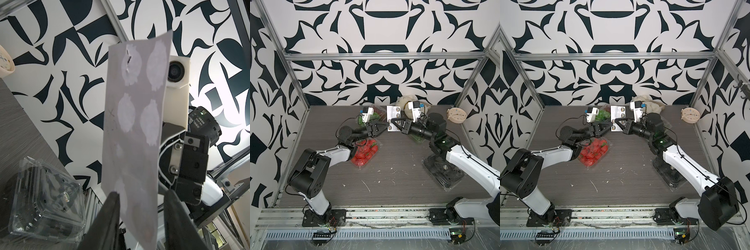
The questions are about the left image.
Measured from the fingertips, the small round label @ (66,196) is 400 millimeters away.
